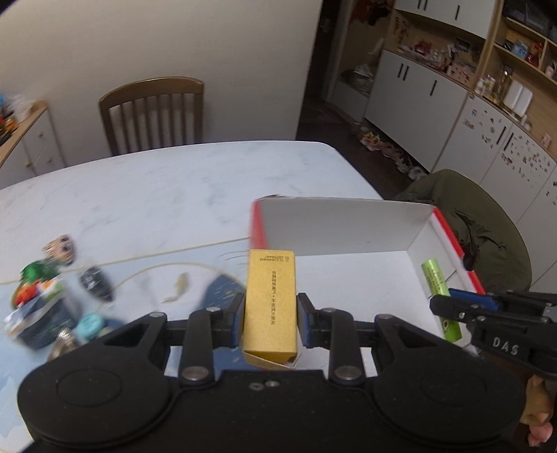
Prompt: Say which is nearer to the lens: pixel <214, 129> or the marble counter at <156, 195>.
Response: The marble counter at <156, 195>.

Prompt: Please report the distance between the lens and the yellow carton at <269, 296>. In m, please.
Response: About 0.147 meters.

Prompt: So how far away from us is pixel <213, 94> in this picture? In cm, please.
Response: About 105.3 centimeters.

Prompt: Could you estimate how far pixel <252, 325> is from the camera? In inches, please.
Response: About 5.4 inches.

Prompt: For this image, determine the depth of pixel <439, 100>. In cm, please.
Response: About 149.9 centimeters.

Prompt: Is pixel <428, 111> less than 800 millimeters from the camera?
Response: Nope.

